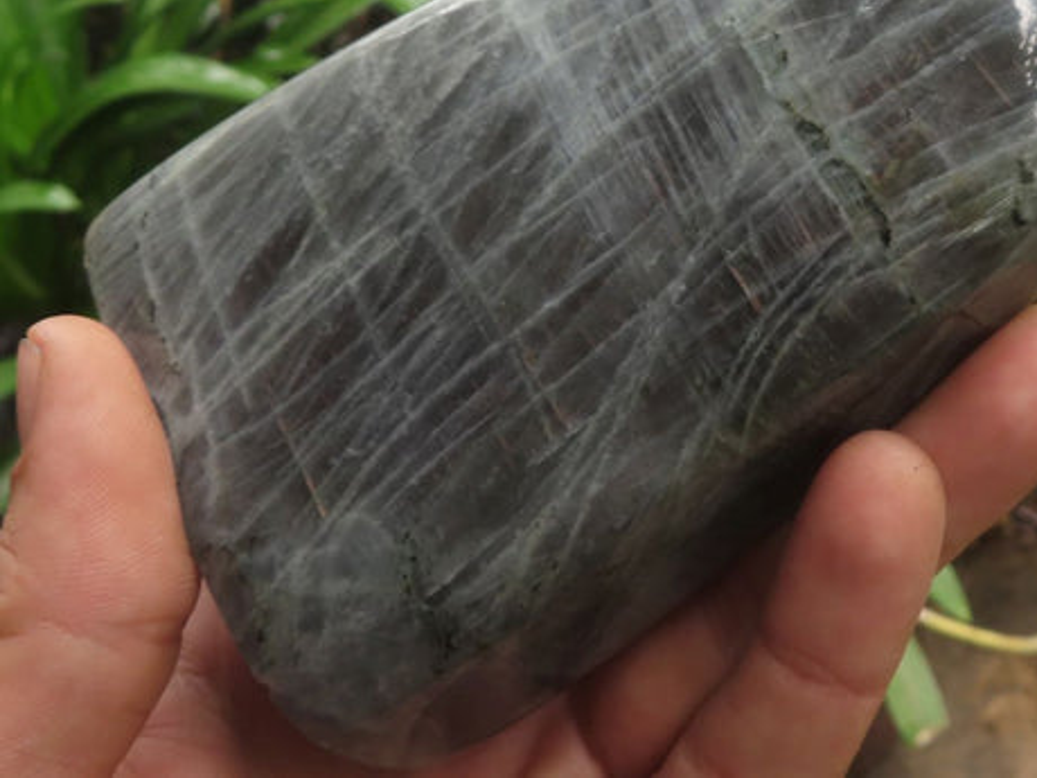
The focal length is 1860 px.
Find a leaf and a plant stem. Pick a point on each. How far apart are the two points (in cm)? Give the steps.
Leaf: at (154, 84), depth ≈ 53.0 cm
Plant stem: at (1031, 639), depth ≈ 51.9 cm
Offset in the image plane ≈ 29.2 cm
Depth offset = 53.0 − 51.9 = 1.1 cm
Total distance = √(offset in the image plane² + depth offset²) = √(29.2² + 1.1²) = 29.2 cm
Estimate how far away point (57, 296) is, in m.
0.574
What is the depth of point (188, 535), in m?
0.376
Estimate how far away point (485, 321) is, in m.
0.370
